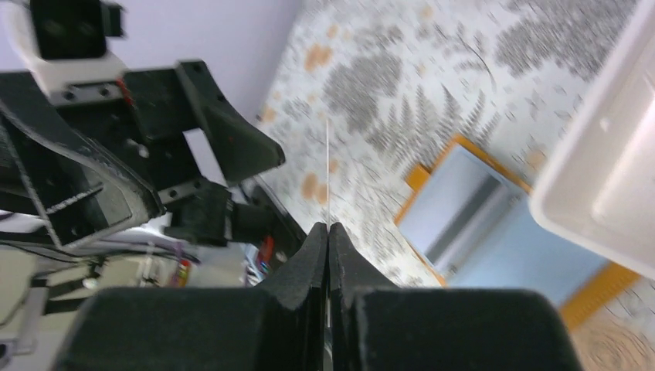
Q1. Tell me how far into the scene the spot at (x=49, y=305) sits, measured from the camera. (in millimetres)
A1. ~695 mm

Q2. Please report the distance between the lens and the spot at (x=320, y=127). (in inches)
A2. ~18.9 in

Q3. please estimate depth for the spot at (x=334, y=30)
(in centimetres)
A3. ~50.2 cm

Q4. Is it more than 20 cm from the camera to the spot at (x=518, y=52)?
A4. yes

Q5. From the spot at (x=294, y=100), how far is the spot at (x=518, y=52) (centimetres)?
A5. ~37.0 cm

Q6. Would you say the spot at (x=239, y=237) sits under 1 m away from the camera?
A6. yes

